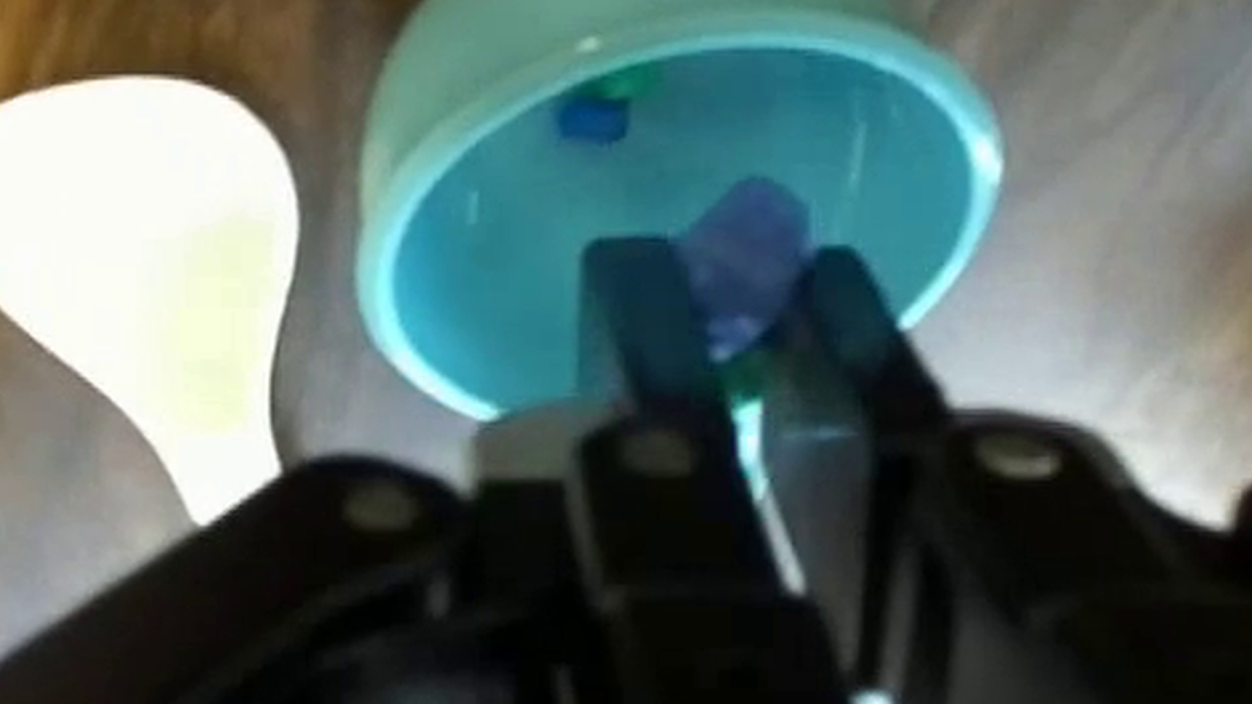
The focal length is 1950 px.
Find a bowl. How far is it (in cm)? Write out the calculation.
Position in the image: (684, 3)
Opposite edges: (359, 195), (951, 63)
Span in pixels = sqrt((951 - 359)^2 + (195 - 63)^2) = 607 px
True span: about 5.3 cm
Distance = focal length * true span / span in pixels = 1950 * 5.3 / 607 = 17.0 cm
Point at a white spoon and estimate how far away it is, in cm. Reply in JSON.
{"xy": [118, 203], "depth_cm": 20.7}
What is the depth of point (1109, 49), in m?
0.221
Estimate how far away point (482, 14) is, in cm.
17.6
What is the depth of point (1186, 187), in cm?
23.7
